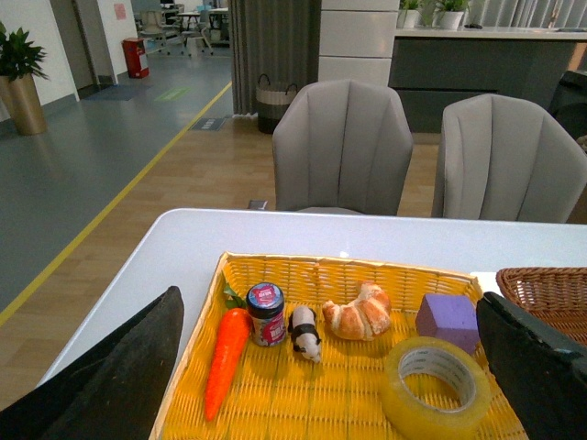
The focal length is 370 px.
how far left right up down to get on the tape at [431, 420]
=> right 13.0 cm, down 28.2 cm
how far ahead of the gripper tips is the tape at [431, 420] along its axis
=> 13.9 cm
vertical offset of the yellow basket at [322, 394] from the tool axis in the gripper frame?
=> down 32.5 cm
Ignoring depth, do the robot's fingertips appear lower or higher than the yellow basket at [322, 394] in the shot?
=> higher
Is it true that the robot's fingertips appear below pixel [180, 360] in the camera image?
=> no
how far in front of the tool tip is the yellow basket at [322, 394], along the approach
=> 19.9 cm
